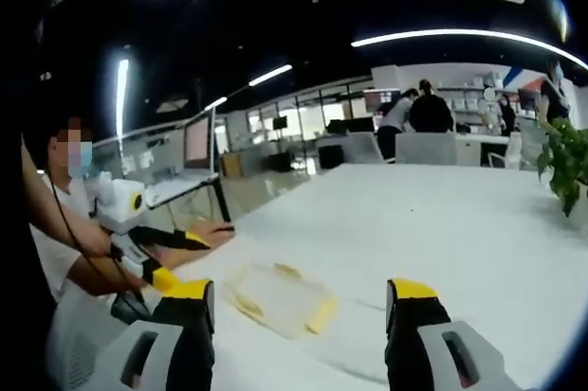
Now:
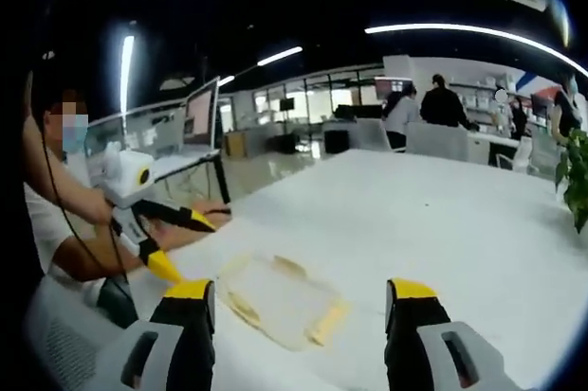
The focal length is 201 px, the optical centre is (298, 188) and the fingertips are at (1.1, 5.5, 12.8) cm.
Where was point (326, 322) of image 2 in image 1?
[321, 315]
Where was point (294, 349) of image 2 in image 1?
[292, 338]
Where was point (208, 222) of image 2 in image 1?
[203, 241]
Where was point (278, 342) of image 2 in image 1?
[278, 332]
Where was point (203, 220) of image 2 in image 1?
[199, 239]
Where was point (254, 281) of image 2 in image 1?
[257, 285]
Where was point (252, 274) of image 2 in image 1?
[254, 279]
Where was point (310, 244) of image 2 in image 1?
[305, 252]
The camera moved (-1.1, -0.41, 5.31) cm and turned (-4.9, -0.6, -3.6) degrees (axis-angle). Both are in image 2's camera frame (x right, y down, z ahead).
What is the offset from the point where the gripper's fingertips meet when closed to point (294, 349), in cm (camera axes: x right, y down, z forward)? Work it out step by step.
Match in image 1: (292, 338)
Lens distortion: too large to triangulate
Estimated depth ≈ 17.2 cm
Right of the camera ≈ -0.4 cm
Down from the camera ≈ 18.2 cm
Offset = (right, down, depth) − fingertips = (-0.4, 18.2, 17.2) − (1.1, 5.5, 12.8) = (-1.5, 12.7, 4.4) cm
Is that point where the fingertips would close? no
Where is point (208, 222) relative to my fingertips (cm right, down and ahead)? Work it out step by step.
Match in image 1: (203, 241)
Lens distortion: too large to triangulate
Estimated depth ≈ 29.2 cm
Right of the camera ≈ -14.3 cm
Down from the camera ≈ 5.5 cm
Offset = (right, down, depth) − fingertips = (-14.3, 5.5, 29.2) − (1.1, 5.5, 12.8) = (-15.4, 0.0, 16.4) cm
Is that point where the fingertips would close? no
